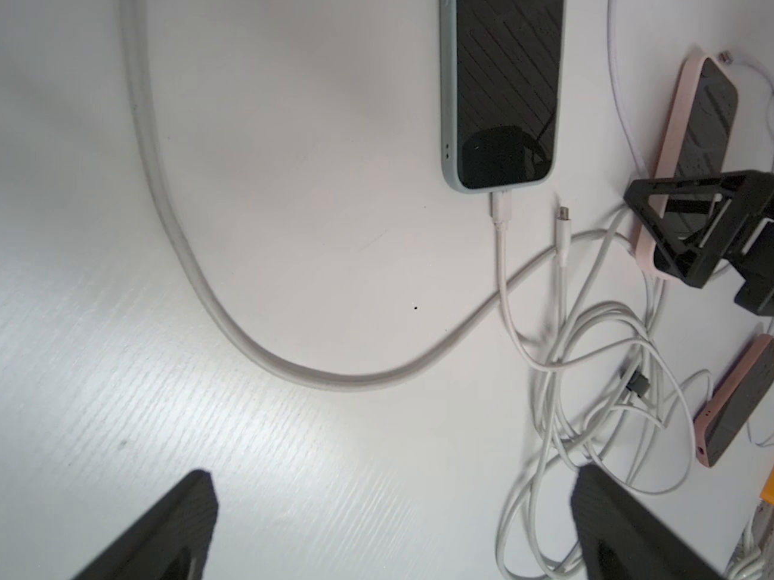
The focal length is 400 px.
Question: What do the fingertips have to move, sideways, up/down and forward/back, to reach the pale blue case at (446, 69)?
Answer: Right by 23 mm, up by 75 mm, forward by 148 mm.

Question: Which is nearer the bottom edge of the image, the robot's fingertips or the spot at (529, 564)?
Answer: The spot at (529, 564).

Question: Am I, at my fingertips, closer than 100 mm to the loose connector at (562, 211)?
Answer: No.

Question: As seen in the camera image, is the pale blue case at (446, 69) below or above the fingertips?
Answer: Above.

